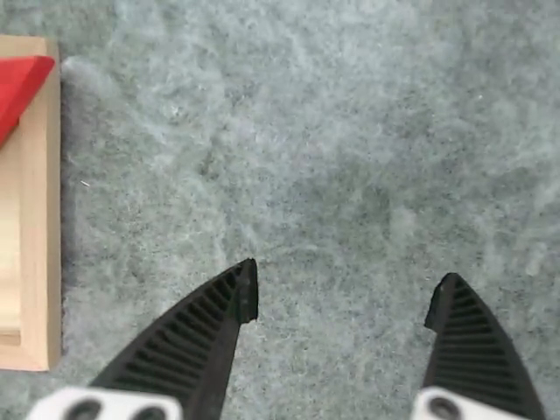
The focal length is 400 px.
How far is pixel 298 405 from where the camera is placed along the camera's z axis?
161 mm

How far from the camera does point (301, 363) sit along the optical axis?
0.521 ft

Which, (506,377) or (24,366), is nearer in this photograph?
(506,377)

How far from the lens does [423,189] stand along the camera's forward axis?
149mm

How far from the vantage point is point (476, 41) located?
0.143 meters

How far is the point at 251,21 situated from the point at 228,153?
4.9 centimetres

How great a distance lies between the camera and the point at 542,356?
6.07 inches

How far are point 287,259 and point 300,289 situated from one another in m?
0.013

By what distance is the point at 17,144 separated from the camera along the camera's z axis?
0.153 metres

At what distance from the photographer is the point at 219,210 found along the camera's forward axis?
154mm

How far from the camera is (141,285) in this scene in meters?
0.160

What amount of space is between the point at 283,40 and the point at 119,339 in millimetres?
134

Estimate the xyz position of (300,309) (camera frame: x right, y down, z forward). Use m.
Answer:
(0.010, 0.041, 0.157)

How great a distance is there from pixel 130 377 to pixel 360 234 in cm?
9.8

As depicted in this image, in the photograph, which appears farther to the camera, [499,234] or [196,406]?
[499,234]

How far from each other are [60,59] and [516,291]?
0.640ft

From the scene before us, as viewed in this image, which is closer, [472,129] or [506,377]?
[506,377]

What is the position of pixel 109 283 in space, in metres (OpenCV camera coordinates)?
(-0.067, 0.031, 0.160)

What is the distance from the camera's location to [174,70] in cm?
15.0

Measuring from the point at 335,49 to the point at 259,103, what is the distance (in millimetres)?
34

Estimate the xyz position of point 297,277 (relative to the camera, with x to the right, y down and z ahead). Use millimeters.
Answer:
(9, 28, 155)
